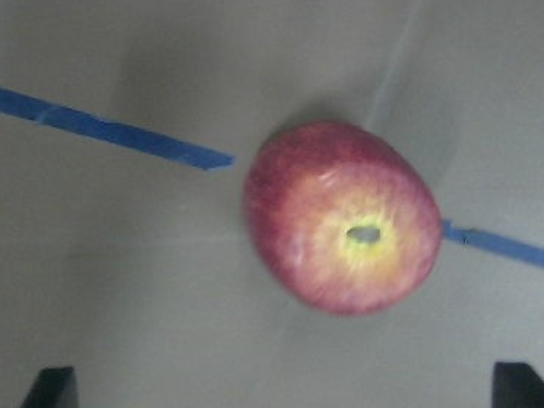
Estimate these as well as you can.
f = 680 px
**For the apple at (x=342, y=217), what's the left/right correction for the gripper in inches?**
1 inch to the right

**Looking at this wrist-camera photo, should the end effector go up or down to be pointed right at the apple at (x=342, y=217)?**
up

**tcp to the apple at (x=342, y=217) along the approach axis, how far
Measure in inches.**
3 inches

